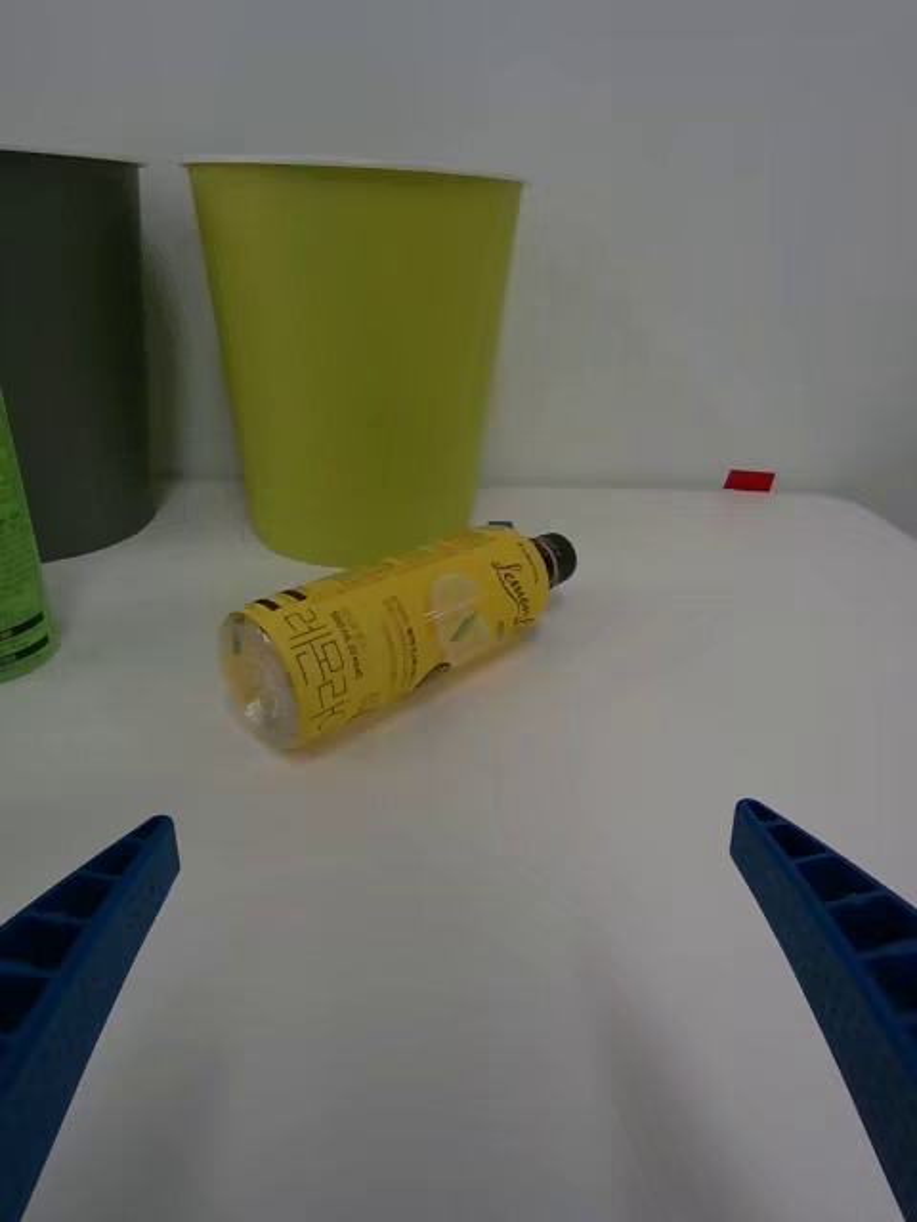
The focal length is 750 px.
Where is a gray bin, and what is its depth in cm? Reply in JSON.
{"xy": [65, 356], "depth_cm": 42.9}
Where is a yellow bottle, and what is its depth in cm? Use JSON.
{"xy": [392, 636], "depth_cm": 32.2}
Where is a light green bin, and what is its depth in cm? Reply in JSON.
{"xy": [356, 363], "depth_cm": 41.7}
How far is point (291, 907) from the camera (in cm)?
25.3
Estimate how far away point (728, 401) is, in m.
0.63
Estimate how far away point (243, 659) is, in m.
0.31
